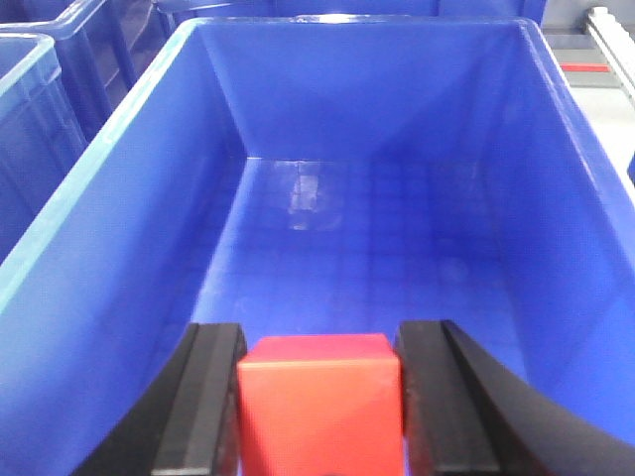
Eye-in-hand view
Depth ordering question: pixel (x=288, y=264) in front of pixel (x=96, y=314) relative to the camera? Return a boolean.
false

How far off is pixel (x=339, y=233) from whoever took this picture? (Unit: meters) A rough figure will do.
Approximately 0.52 m.

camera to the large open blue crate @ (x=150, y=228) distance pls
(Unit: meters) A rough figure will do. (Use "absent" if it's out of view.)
Maybe 0.41 m.

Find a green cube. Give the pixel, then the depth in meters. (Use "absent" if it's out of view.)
absent

